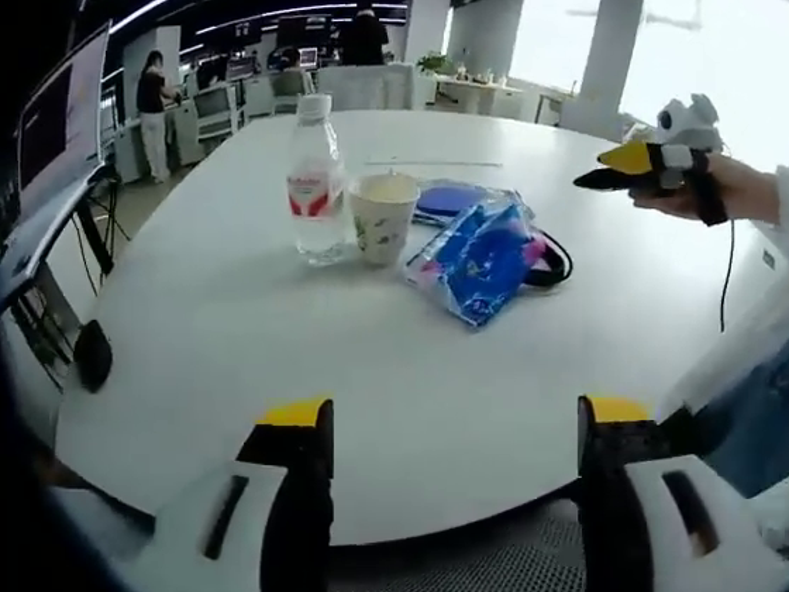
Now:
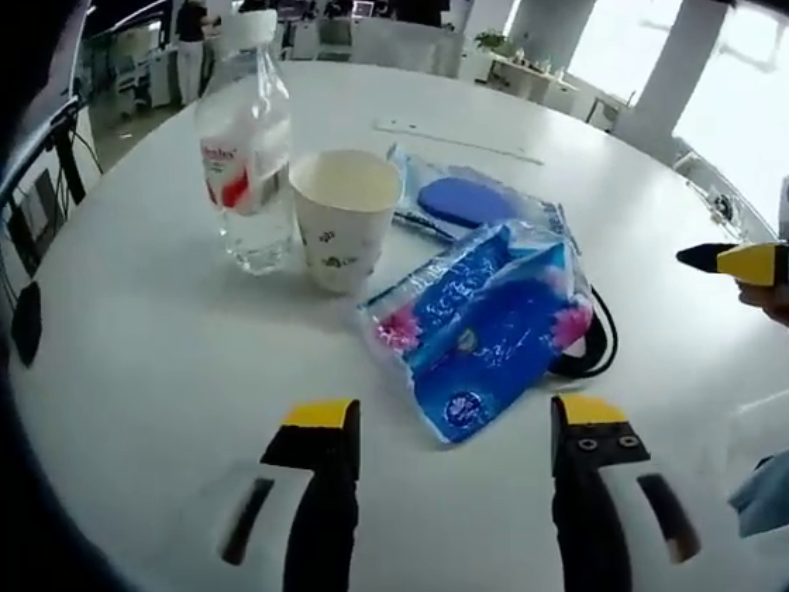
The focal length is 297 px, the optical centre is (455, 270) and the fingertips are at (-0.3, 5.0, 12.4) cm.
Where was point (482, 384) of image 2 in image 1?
[487, 292]
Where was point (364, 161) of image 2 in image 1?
[387, 178]
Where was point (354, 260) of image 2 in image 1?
[396, 235]
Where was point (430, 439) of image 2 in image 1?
[465, 327]
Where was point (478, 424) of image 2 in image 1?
[489, 315]
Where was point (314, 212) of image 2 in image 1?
[372, 208]
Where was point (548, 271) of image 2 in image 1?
[510, 221]
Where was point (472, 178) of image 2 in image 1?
[449, 185]
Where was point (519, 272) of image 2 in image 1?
[492, 226]
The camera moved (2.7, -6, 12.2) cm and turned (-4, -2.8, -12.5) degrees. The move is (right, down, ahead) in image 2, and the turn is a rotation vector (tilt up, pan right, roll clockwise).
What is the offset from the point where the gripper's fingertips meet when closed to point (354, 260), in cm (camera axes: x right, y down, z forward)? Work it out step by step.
Same point in image 1: (396, 235)
Lens distortion: small
With the camera's turn undone = (396, 235) rotated by (4, 2.8, 12.5) degrees = (421, 204)
Parallax in x = 421 - 354 = 67 px
Pixels from centre = 421 - 455 = -34 px
Depth = (focal length * move right - pixels from centre * move ahead) / parallax = (297 * 2.7 - (-34) * 12.2) / 67 = (801.9 - (-414.8)) / 67 = 1216.7 / 67 = 18.2 cm
Right of the camera: about -6.5 cm
Down from the camera: about -0.7 cm
Offset = (right, down, depth) - fingertips = (-6.5, -0.7, 18.2) - (-0.3, 5.0, 12.4) = (-6.2, -5.7, 5.8) cm
Between the fingers? no
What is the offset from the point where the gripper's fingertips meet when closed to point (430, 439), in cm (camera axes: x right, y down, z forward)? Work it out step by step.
Same point in image 1: (465, 327)
Lens distortion: too large to triangulate
Depth by eye: about 14.9 cm
Right of the camera: about -1.4 cm
Down from the camera: about 9.5 cm
Offset = (right, down, depth) - fingertips = (-1.4, 9.5, 14.9) - (-0.3, 5.0, 12.4) = (-1.1, 4.5, 2.5) cm
Between the fingers? no
